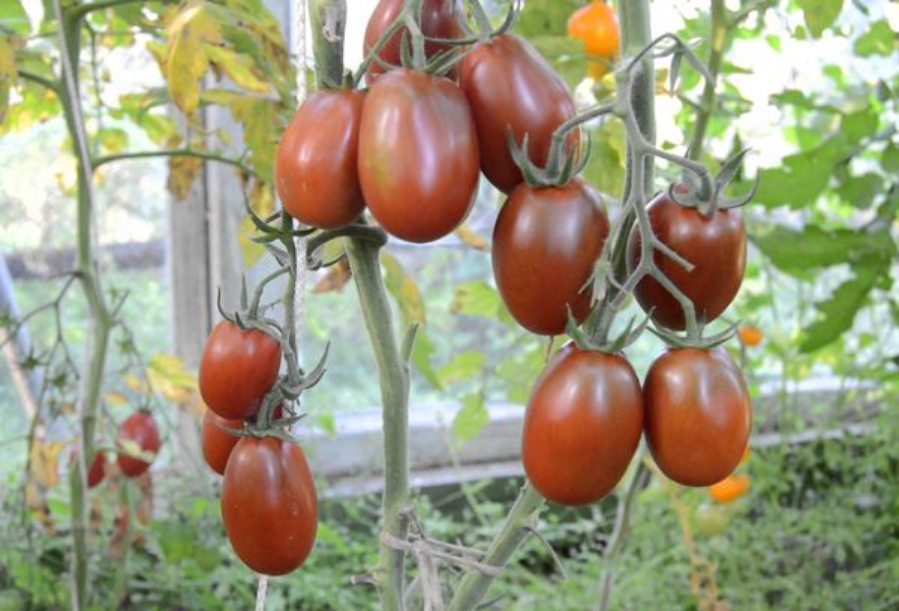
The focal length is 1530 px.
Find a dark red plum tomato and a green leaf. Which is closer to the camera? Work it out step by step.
Dark red plum tomato: pixel (418, 154), depth ≈ 57.9 cm
Green leaf: pixel (844, 304), depth ≈ 115.7 cm
Compare the depths: 57.9 < 115.7
Closer: dark red plum tomato
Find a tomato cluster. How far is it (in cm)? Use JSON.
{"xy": [253, 456], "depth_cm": 64.7}
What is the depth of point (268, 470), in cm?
64.7
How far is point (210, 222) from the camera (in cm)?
157.5
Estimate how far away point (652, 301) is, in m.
0.618
